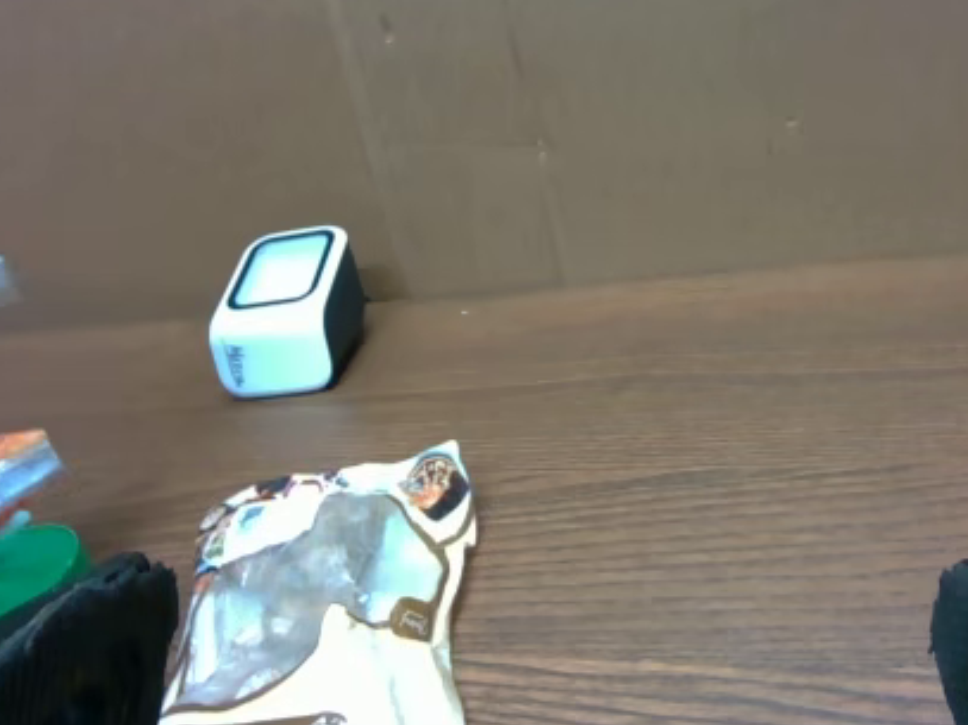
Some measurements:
The snack bag @ 329,566 lies to the gripper's left.
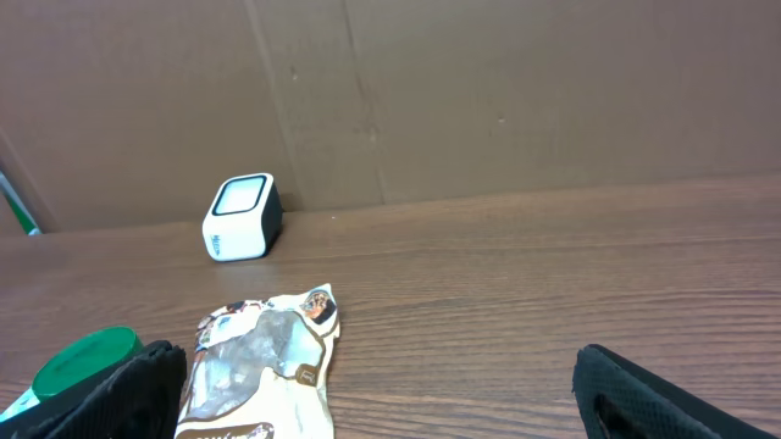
The green-lidded jar lies to the gripper's left.
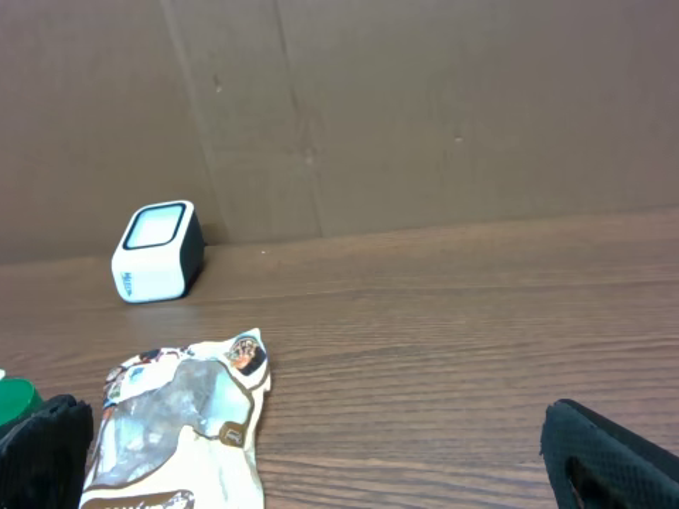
The snack bag @ 183,403 lies to the gripper's left.
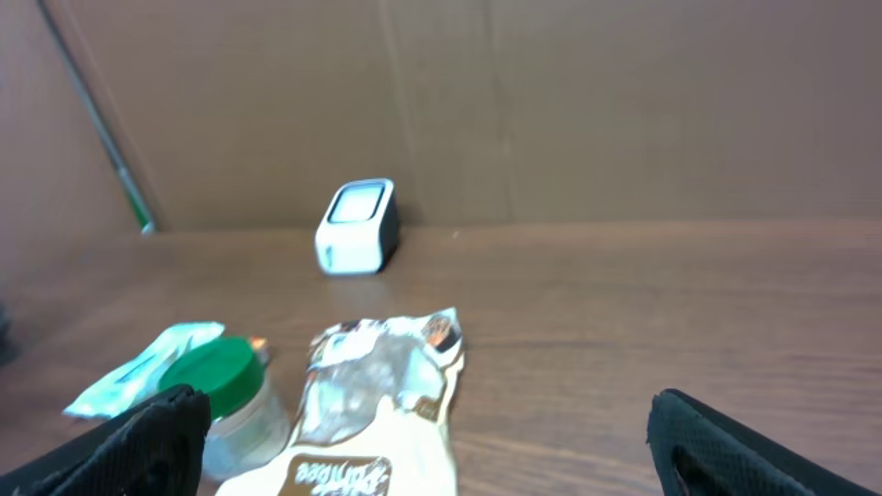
The green ribbed lid lies to the gripper's left.
